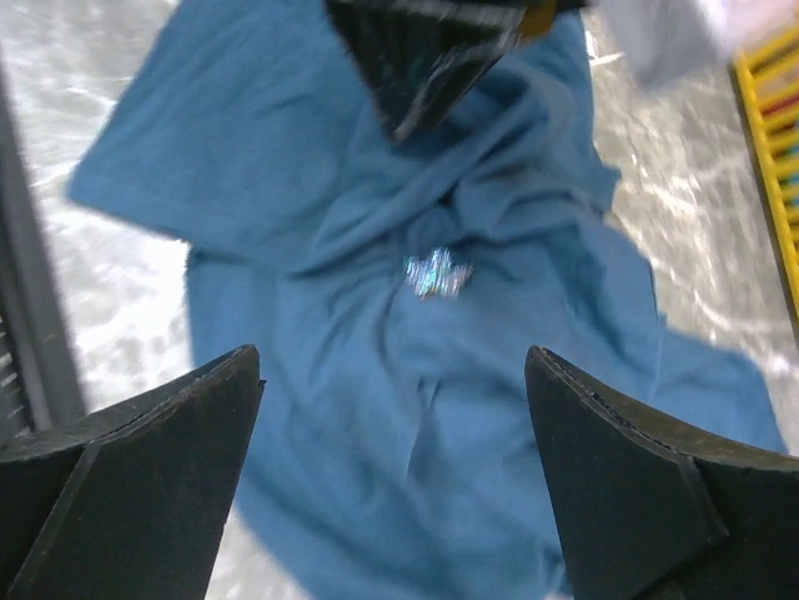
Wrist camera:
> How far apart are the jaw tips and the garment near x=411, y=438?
Close to 73 mm.
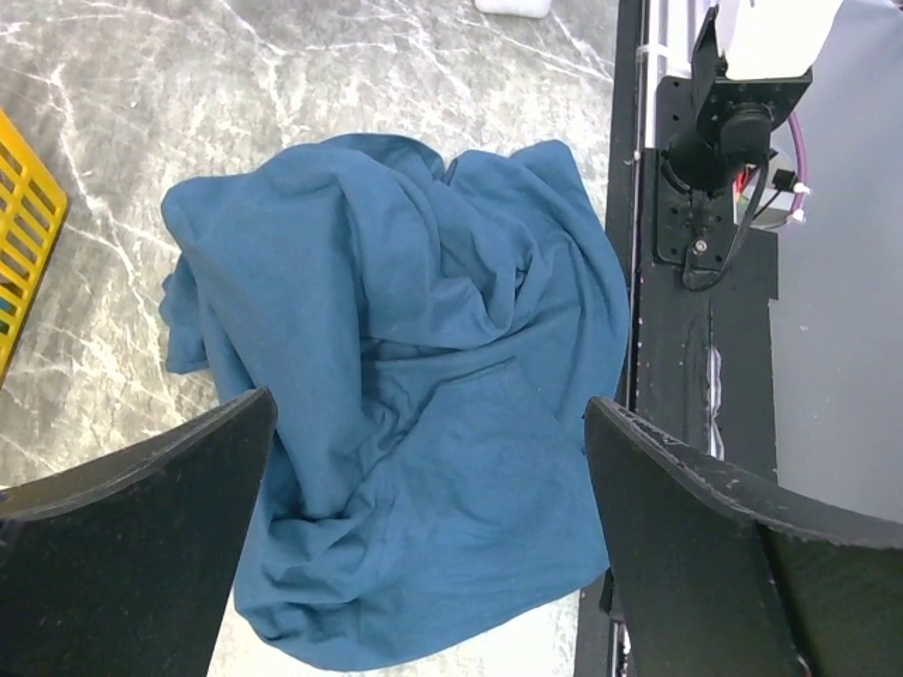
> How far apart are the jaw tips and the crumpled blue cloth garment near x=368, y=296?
Close to 251 mm.
